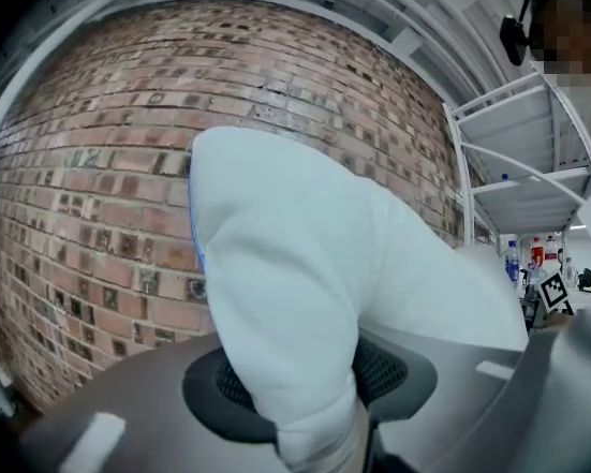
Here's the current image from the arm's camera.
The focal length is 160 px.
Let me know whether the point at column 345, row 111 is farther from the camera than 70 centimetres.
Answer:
No
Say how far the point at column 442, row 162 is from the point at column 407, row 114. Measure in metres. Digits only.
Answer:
0.289
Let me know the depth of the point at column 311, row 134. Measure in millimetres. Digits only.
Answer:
379
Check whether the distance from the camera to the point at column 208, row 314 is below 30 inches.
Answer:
Yes
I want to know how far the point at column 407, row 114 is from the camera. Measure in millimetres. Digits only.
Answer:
519
